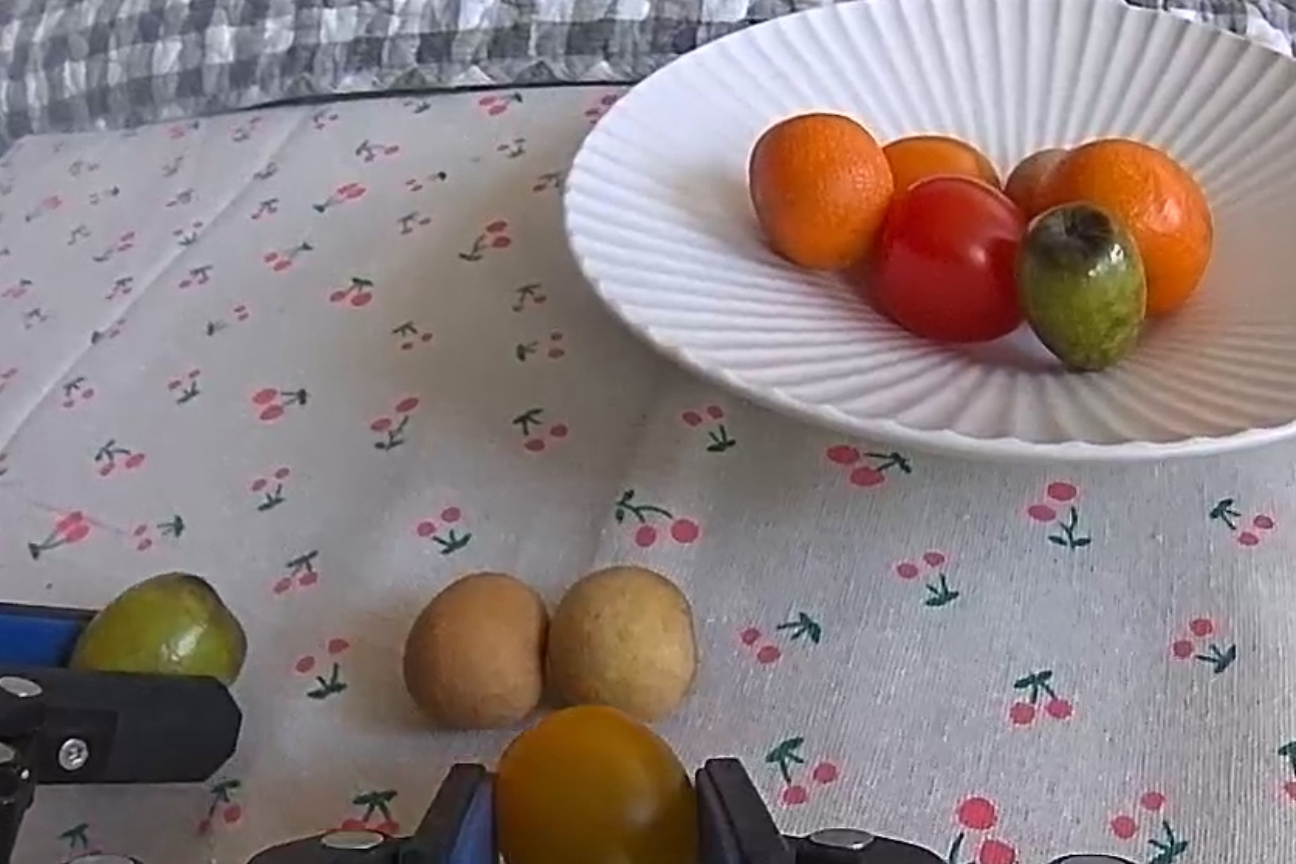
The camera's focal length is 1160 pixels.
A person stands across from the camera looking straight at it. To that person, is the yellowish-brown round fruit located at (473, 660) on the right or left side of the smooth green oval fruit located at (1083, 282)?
right
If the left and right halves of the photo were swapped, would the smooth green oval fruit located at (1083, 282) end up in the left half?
yes
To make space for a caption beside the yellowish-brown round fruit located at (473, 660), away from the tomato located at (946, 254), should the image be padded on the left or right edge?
left
